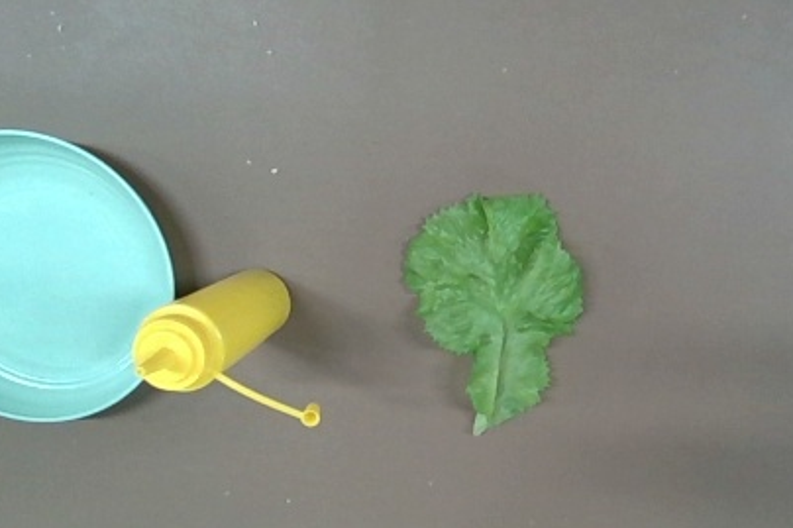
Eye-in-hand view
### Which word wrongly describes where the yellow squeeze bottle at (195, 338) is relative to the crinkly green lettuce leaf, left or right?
right

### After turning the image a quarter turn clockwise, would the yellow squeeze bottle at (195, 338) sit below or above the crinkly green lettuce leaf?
above

